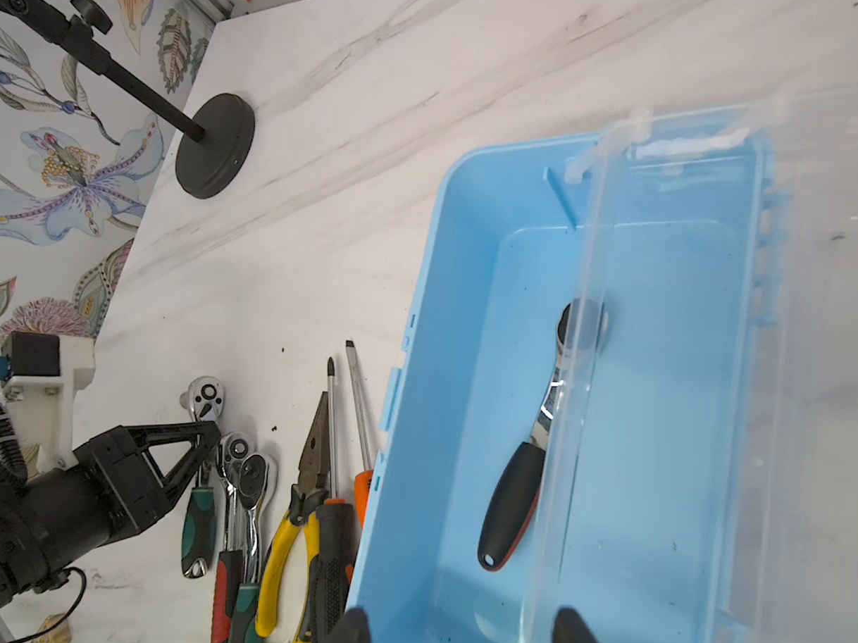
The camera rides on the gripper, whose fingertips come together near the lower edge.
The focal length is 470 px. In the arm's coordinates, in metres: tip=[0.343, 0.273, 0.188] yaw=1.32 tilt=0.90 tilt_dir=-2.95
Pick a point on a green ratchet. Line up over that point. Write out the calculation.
Green ratchet: pixel (197, 527)
Going straight down, the gripper lands at: (613, 576)
Error right in the picture ≈ -0.320 m
Error up in the picture ≈ 0.027 m
Picture right, in the arm's axes = (cos(yaw), sin(yaw)) = (cos(1.32), sin(1.32)) = (0.248, 0.969)
Picture up, in the arm's axes = (-sin(yaw), cos(yaw)) = (-0.969, 0.248)
Move = error right × picture right + error up × picture up = -0.320 × (0.248, 0.969) + 0.027 × (-0.969, 0.248) = (-0.106, -0.303) m
Target = tip + move = (0.343, 0.273) + (-0.106, -0.303) = (0.237, -0.030) m
Length of the move = √((-0.106)² + (-0.303)²) = 0.321 m
Already lined up (within 0.02 m)? 0.321 ≥ 0.02, so no
